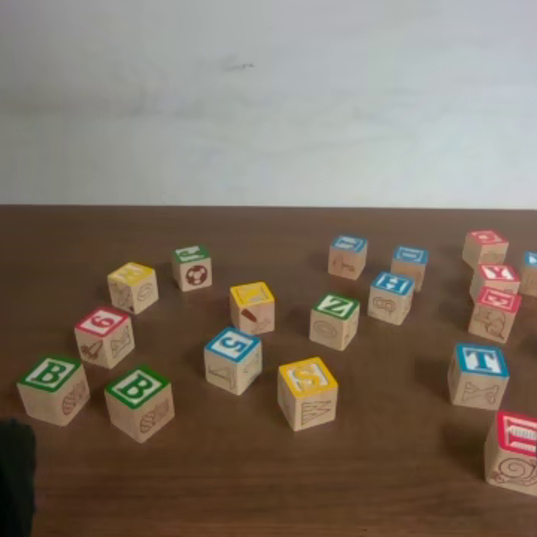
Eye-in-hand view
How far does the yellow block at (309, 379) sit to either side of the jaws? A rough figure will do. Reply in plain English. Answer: It comes to 1 inch to the right.
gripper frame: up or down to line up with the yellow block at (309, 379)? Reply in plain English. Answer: You'd move down.
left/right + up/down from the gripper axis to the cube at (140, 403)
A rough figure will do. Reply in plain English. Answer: Shift 3 inches to the left and 5 inches down.
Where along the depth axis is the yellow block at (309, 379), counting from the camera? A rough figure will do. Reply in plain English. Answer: Looks like 12 inches.
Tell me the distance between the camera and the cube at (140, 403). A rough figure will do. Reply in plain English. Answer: The cube at (140, 403) sits about 11 inches away.
